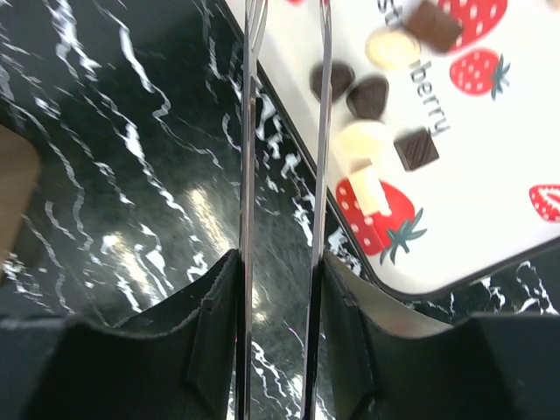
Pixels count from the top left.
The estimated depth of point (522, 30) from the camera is 24.0 cm.
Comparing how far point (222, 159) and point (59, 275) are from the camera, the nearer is point (222, 159).
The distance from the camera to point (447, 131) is 26.4 cm.
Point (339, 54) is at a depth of 25.4 cm.
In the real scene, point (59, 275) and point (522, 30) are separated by 45.0 cm, point to point.
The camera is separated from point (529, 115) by 25.6 cm.
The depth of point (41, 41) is 27.4 cm.
